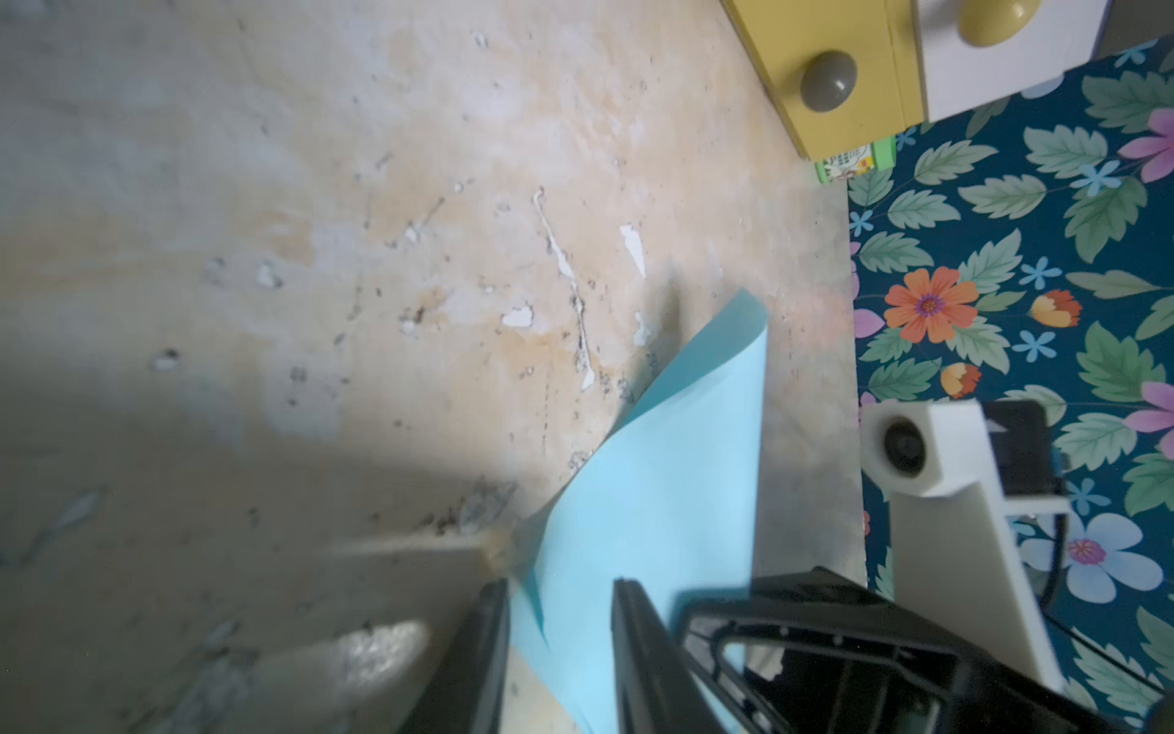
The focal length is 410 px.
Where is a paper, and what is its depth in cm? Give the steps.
Pixel: (654, 513)
Edge pixels: (595, 454), (749, 581)
Size in the image = √((749 − 595)² + (581 − 454)²) = 200 px
Real size ≈ 6.5 cm
Depth = focal length × real size ÷ size in the image = 410 × 6.5 ÷ 200 = 13.3 cm
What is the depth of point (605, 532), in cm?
12.4
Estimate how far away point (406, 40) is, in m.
0.09
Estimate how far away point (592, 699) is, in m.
0.12
